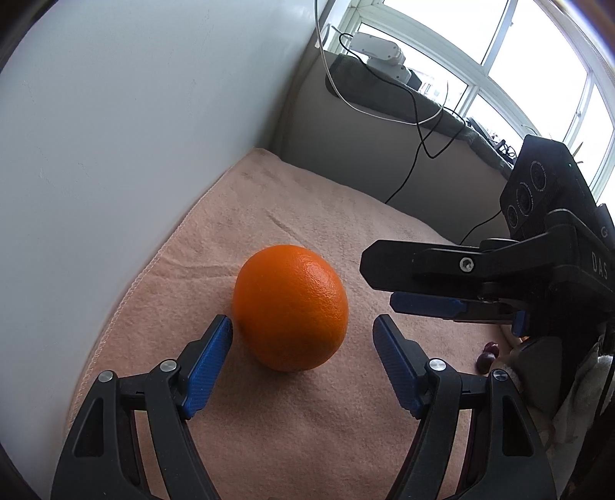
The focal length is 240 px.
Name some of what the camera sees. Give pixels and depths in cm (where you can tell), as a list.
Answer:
- orange [290,308]: 10.3 cm
- black cable [417,127]
- peach-pink towel [269,215]: 22.3 cm
- white wall [115,135]: 6.3 cm
- window ledge [404,96]

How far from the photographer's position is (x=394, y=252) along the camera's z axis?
83 mm

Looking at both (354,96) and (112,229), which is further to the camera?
(354,96)

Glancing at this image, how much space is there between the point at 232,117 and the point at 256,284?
0.16 meters

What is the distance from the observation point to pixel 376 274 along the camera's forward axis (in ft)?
0.27

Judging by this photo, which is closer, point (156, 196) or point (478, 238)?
point (156, 196)

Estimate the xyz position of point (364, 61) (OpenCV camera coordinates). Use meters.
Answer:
(0.128, -0.402, 0.354)

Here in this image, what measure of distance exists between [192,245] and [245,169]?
0.14m

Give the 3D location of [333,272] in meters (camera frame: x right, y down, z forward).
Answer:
(0.017, 0.009, 0.128)

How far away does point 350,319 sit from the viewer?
17.4cm

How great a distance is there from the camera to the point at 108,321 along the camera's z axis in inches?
3.70

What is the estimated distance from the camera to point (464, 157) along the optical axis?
0.37 m

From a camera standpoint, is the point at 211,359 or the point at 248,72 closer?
the point at 211,359

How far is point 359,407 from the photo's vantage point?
126mm

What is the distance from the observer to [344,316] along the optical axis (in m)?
0.12

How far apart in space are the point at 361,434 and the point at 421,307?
0.289 feet

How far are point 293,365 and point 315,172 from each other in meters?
0.42

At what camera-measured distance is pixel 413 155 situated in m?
0.40
